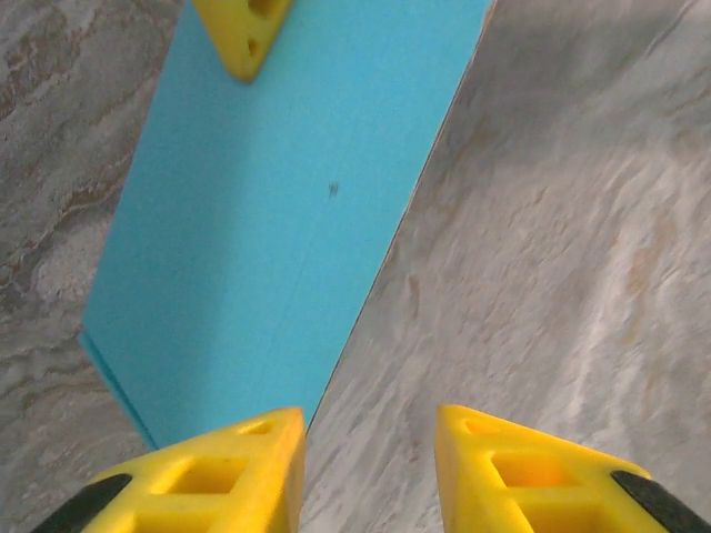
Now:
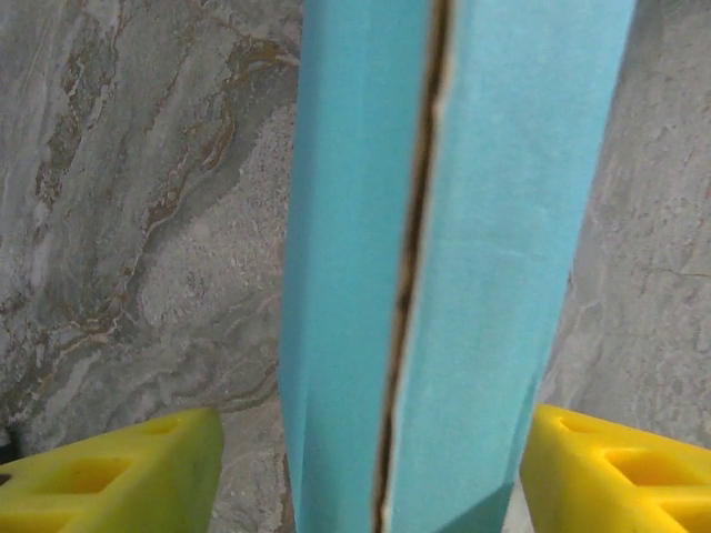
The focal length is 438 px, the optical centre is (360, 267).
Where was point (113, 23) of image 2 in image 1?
[83, 26]
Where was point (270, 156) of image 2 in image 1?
hidden
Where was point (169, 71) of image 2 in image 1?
[129, 83]
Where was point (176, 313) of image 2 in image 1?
[74, 292]
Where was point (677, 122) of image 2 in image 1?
[495, 227]
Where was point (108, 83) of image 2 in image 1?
[60, 72]
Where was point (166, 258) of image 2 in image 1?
[78, 239]
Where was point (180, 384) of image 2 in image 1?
[59, 360]
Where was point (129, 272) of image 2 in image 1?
[31, 245]
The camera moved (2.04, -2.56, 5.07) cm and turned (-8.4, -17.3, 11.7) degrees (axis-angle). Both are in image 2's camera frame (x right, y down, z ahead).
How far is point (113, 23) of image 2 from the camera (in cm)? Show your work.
Match in image 1: (83, 26)
Lens distortion: small
Without the rotation = (83, 26) rotated by (8.4, 17.3, -11.7) degrees = (184, 26)
Shift in x = 184 - 113 = 71 px
Pixels from centre = 184 - 360 = -176 px
Depth = (focal length * move right - pixels from centre * move ahead) / shift = (438 * 2.04 - (-176) * 5.07) / 71 = (893.52 - (-892.32)) / 71 = 1785.84 / 71 = 25.2 cm
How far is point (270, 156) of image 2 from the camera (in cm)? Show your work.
Match in image 1: hidden, so can't triangulate
Depth by eye: about 21.8 cm
